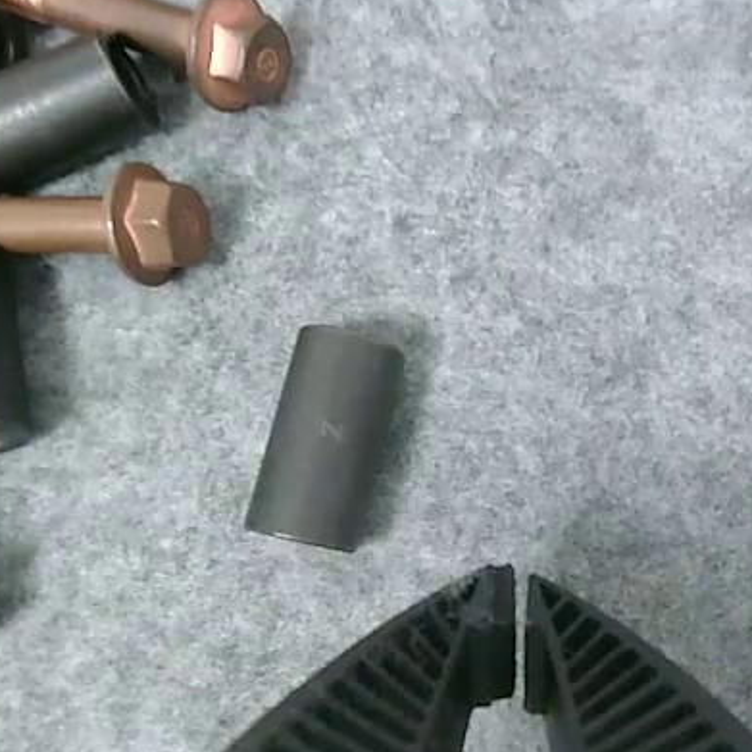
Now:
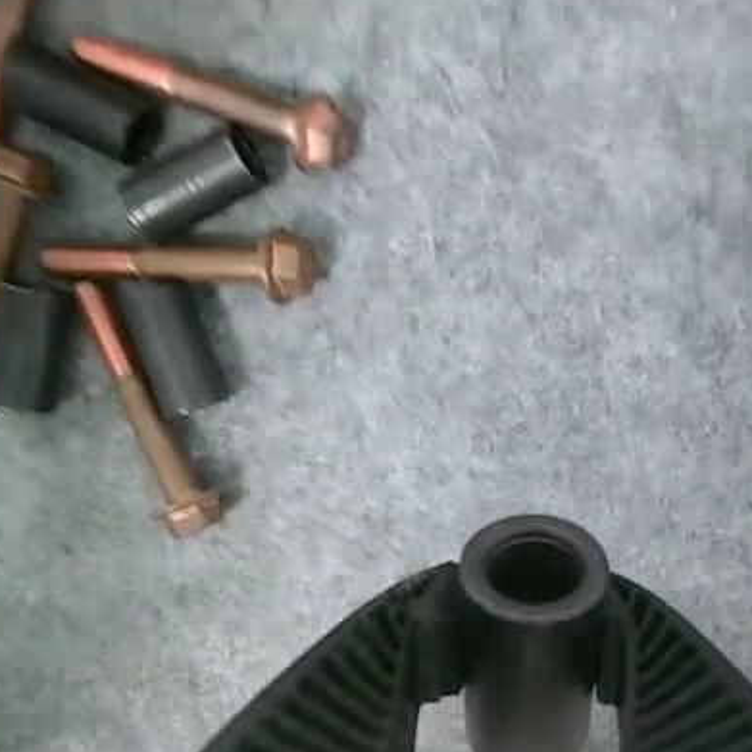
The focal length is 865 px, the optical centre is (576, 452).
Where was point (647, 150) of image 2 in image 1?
[715, 98]
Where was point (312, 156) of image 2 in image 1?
[217, 69]
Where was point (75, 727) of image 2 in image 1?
out of view
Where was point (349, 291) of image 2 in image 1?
[253, 281]
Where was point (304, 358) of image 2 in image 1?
[168, 378]
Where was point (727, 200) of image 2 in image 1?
out of view
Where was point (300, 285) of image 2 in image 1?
[171, 250]
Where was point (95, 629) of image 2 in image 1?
out of view
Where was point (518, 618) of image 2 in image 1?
moved
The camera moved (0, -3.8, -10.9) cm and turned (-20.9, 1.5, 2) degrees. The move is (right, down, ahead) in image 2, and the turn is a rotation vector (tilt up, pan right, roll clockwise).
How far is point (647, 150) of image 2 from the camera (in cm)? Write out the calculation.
Match in image 1: (715, 98)
Lens distortion: small
Corrected for the turn = (715, 98) rotated by (20.9, -1.5, -2) degrees = (704, -362)
Disparity in y = -362 - 150 = -512 px
Pixels from centre = -362 - 452 = -814 px
Depth = (focal length × move down - pixels from centre × move ahead) / disparity = (865 × (-3.8) - (-814) × (-10.9)) / (-512) = (-3287 - 8872.6) / (-512) = -12159.6 / (-512) = 23.7 cm
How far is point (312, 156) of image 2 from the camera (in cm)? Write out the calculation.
Match in image 1: (217, 69)
Lens distortion: small
Corrected for the turn = (217, 69) rotated by (20.9, -1.5, -2) degrees = (58, -397)
Disparity in y = -397 - 156 = -553 px
Pixels from centre = -397 - 452 = -849 px
Depth = (focal length × move down - pixels from centre × move ahead) / disparity = (865 × (-3.8) - (-849) × (-10.9)) / (-553) = (-3287 - 9254.1) / (-553) = -12541.1 / (-553) = 22.7 cm
